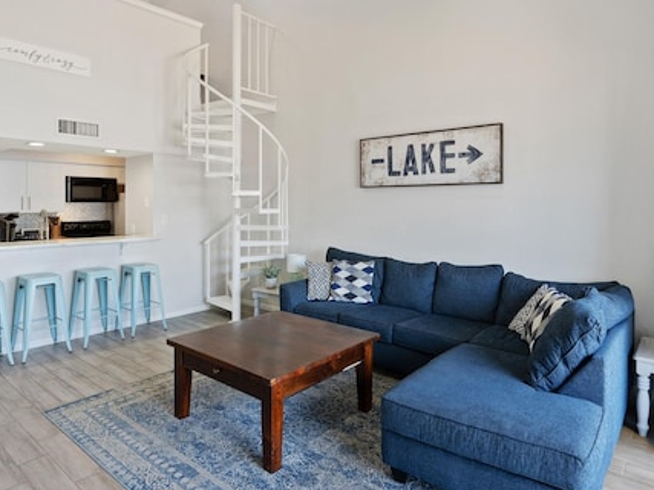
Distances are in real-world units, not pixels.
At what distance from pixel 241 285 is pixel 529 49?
3.89 meters

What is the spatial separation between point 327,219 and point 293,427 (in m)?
2.64

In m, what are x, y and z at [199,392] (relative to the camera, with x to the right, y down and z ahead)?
(-0.94, 1.08, 3.42)

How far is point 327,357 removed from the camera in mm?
2751

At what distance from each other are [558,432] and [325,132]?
3.83 metres

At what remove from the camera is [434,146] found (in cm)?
425

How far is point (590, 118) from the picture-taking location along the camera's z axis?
3.47 metres

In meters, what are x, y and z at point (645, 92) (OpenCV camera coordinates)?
(2.27, -1.09, 3.23)

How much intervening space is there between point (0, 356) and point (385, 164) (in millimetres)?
4001

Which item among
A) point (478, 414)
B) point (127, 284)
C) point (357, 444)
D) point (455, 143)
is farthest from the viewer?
point (127, 284)

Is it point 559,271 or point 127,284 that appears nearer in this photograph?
point 559,271

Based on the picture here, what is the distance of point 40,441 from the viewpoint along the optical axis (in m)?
2.73

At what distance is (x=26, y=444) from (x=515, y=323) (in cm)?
325

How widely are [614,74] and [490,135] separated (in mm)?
970

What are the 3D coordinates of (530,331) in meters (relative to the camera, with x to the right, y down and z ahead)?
(1.34, 0.56, 3.07)

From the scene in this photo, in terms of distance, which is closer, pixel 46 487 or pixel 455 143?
pixel 46 487

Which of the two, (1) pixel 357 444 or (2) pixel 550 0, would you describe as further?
(2) pixel 550 0

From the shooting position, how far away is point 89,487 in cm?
232

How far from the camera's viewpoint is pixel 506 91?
3836mm

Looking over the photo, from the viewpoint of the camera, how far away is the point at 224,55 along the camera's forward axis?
5.94 m

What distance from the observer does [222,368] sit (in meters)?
2.69

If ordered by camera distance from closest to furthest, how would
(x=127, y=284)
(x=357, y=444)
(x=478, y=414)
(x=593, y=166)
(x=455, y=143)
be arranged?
1. (x=478, y=414)
2. (x=357, y=444)
3. (x=593, y=166)
4. (x=455, y=143)
5. (x=127, y=284)

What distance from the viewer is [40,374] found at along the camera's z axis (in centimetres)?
376
